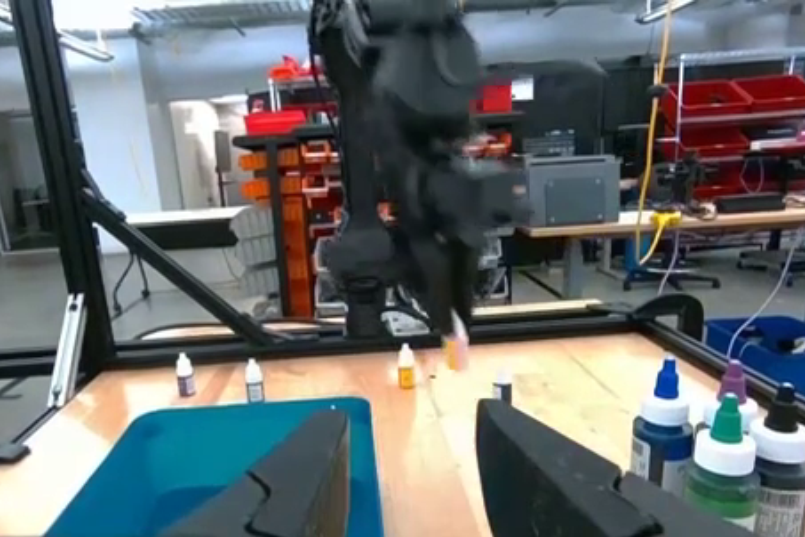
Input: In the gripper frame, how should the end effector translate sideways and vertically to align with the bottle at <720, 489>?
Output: right 17.6 cm, down 12.9 cm
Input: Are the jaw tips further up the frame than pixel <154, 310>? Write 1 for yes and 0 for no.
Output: 0
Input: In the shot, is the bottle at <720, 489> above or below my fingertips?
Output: below
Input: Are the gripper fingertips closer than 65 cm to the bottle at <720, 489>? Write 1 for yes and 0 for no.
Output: 1
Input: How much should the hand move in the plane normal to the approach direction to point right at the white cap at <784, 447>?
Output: right 21.7 cm, down 11.3 cm
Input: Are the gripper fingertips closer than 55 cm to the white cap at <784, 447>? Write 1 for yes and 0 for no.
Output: 1
